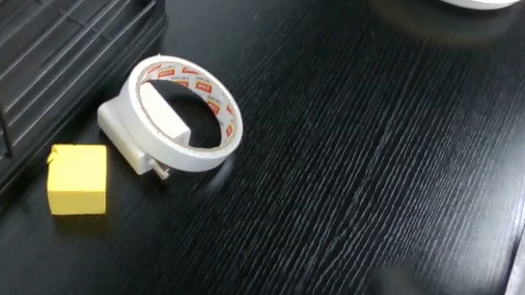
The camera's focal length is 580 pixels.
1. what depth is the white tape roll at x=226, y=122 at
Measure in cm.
45.8 centimetres
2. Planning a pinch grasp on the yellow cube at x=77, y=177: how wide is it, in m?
0.037 metres
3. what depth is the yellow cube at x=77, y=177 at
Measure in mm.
387 millimetres
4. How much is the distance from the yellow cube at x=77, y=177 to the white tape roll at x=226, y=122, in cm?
12.6 centimetres
